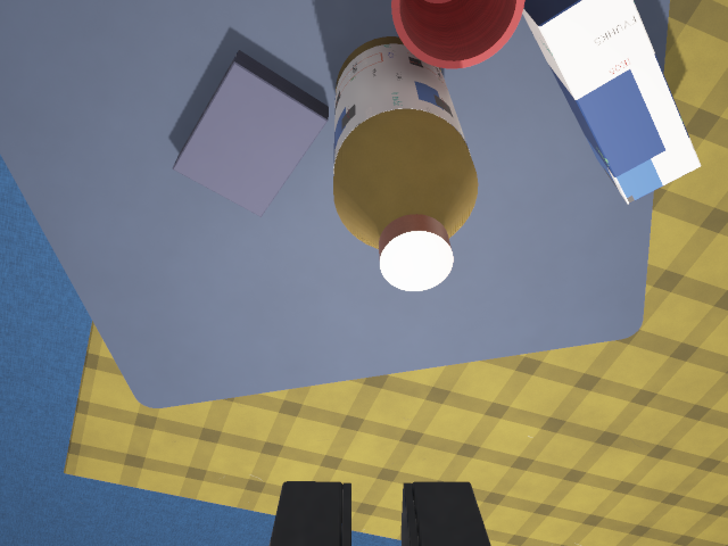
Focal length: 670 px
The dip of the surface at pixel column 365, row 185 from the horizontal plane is 60°.
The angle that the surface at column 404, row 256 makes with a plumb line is 90°.
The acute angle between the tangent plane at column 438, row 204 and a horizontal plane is 60°.
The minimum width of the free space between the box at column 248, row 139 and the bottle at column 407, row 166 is 0.6 cm.
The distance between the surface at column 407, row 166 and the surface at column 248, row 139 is 16.2 cm.
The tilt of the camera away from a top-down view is 36°.
